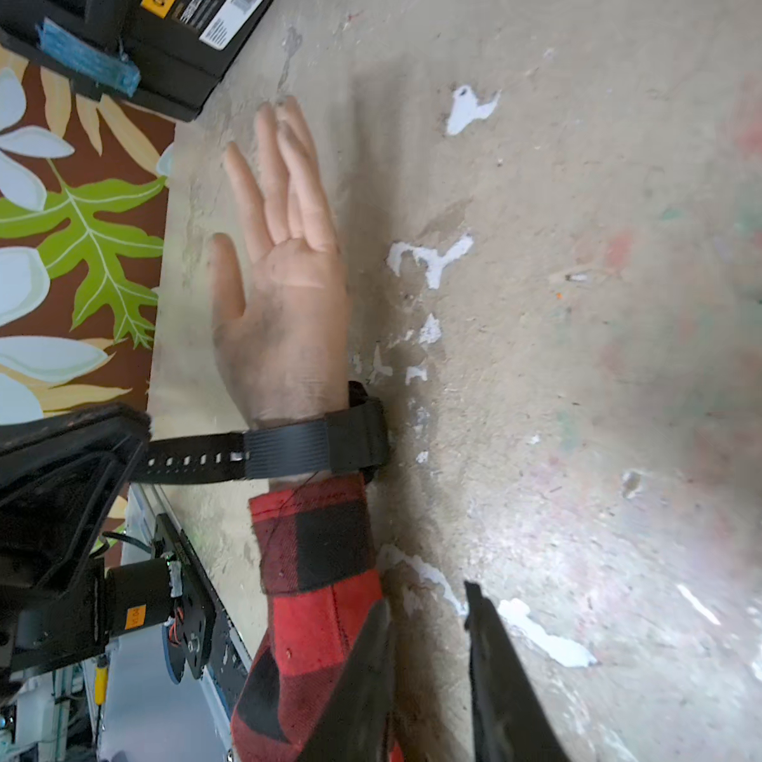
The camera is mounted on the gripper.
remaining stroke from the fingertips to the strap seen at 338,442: 10.6 centimetres.
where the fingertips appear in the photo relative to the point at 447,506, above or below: Below.
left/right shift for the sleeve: Left: 5.4 centimetres.
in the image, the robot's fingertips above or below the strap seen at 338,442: Below.
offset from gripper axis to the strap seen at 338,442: Left: 4.3 centimetres; down: 2.7 centimetres.
